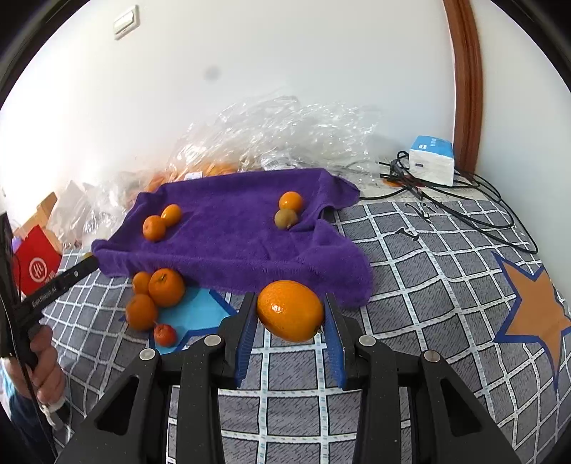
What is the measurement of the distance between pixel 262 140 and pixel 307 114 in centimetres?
10.5

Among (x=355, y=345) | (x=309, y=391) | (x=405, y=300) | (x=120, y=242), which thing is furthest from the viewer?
(x=120, y=242)

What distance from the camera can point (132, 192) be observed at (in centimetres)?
38.8

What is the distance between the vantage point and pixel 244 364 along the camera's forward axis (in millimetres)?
75

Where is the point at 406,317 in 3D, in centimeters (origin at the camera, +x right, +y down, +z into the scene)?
(10.1, 6.4, 16.3)

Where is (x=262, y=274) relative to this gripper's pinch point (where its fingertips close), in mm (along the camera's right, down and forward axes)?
(-25, -9, 62)

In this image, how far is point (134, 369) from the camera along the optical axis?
2.06 inches

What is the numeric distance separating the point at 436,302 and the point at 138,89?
2.334 feet

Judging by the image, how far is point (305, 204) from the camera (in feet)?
1.006

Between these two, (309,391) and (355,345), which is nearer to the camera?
(355,345)

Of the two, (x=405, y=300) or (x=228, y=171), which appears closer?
(x=405, y=300)

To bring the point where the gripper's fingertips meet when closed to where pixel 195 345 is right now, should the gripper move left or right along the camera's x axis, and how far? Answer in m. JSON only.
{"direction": "left", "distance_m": 0.037}

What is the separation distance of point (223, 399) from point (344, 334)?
124 millimetres

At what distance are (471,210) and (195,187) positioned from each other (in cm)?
48.9

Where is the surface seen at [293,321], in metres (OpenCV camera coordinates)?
(0.002, 0.037, 0.099)

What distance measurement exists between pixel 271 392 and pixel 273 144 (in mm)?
396

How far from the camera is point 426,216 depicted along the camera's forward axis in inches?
10.36

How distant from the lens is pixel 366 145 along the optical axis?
1.244 feet

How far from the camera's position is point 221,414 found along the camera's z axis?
12.3 cm

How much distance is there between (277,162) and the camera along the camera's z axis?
371 millimetres

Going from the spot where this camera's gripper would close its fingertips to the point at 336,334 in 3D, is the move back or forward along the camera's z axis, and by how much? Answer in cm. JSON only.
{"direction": "back", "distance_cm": 4.6}

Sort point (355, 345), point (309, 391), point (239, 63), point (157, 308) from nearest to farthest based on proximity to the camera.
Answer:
point (355, 345)
point (309, 391)
point (157, 308)
point (239, 63)

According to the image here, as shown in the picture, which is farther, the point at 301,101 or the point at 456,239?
the point at 301,101

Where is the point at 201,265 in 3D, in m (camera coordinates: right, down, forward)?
(-0.087, 0.022, 0.204)

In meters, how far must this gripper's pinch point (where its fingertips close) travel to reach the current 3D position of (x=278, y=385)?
0.072

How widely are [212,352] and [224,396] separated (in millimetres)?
106

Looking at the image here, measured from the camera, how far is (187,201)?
0.384 m
